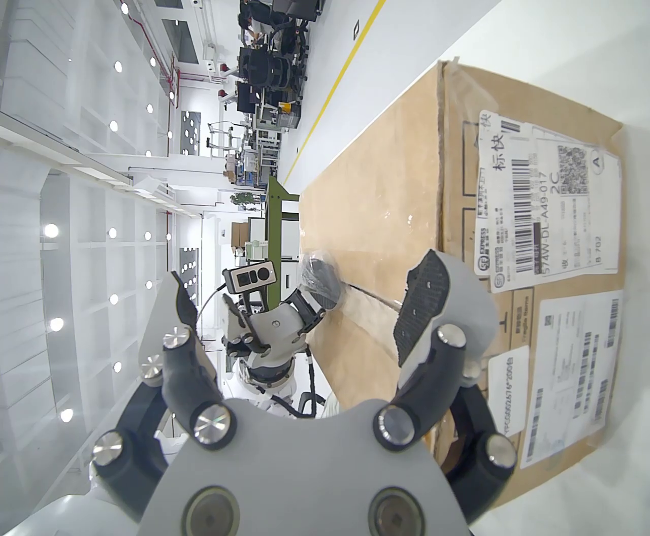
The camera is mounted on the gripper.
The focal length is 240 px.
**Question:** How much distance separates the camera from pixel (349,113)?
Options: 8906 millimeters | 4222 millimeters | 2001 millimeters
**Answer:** 2001 millimeters

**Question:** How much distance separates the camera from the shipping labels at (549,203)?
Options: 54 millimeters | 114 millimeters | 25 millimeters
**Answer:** 114 millimeters

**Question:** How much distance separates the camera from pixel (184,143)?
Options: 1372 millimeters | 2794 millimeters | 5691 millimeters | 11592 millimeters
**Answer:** 5691 millimeters

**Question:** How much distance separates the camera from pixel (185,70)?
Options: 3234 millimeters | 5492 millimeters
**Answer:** 5492 millimeters

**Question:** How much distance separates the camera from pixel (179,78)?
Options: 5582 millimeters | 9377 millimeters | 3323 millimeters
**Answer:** 5582 millimeters

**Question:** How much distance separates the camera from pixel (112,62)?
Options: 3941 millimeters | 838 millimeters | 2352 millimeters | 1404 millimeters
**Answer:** 3941 millimeters

